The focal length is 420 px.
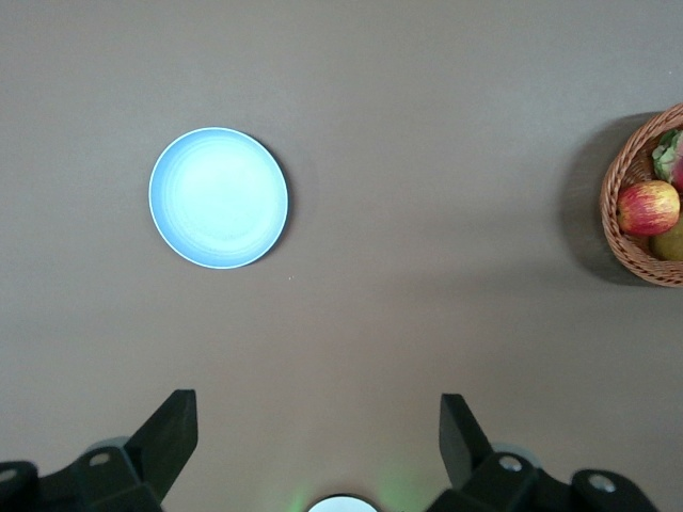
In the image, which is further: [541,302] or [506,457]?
[541,302]

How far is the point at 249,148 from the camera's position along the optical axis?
0.581 m

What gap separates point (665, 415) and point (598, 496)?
2.474 ft

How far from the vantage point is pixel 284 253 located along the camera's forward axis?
0.622 meters

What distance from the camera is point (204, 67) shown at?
1.887ft

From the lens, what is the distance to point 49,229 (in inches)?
24.46

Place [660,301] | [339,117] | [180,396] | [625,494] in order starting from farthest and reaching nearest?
[660,301], [339,117], [180,396], [625,494]

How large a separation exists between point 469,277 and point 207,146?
428 mm

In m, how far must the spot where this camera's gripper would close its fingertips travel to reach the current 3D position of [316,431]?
0.557

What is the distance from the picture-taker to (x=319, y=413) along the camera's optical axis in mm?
669

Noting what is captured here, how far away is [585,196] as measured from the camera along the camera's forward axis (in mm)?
600

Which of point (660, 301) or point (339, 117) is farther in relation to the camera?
point (660, 301)

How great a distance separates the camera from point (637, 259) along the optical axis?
568mm

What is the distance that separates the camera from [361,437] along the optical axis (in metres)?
0.676

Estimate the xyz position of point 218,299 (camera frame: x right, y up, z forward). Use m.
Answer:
(-0.195, -0.060, 0.637)

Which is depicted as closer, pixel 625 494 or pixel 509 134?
pixel 625 494

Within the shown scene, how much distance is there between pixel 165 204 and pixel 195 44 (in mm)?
227

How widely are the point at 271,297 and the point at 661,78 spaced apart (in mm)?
634

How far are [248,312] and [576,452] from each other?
1.909 ft

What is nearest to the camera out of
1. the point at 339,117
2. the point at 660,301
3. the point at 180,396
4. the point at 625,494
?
the point at 625,494

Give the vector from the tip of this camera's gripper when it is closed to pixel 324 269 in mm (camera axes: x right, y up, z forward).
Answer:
(-20, 49, 461)

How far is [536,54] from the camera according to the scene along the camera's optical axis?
56.6cm

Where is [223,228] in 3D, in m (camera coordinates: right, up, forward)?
(-0.179, 0.047, 0.611)

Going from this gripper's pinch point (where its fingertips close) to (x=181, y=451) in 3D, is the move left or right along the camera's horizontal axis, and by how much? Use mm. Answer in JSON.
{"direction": "left", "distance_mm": 44}

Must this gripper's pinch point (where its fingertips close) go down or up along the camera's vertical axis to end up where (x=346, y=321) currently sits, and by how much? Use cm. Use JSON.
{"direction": "down", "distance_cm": 3.2}

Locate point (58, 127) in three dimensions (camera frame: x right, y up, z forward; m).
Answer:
(-0.415, 0.193, 0.593)

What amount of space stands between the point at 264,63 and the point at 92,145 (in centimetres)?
27.8
